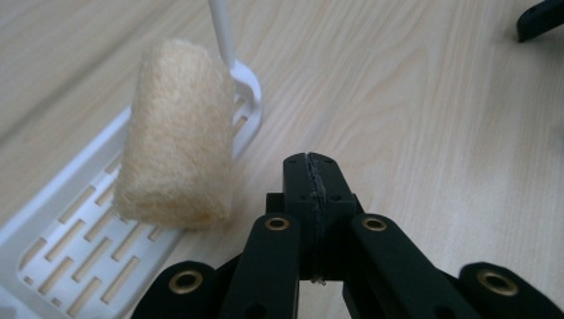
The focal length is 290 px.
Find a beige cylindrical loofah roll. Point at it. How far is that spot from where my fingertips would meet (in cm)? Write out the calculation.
Where the fingertips would meet: at (306, 178), depth ≈ 11.4 cm
Beige cylindrical loofah roll: at (173, 182), depth ≈ 12.0 cm
Ahead = object depth − fingertip depth = 12.0 − 11.4 = 0.6 cm
Right of the fingertips ≈ -5.5 cm
Down from the fingertips ≈ 0.2 cm
Straight-line distance = √(ahead² + right² + down²) = √(0.6² + (-5.5)² + 0.2²) = 5.5 cm
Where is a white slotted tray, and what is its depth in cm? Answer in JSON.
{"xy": [83, 257], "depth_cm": 13.9}
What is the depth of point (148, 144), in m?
0.119
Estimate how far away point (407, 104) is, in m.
0.189
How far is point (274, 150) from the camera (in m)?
0.170
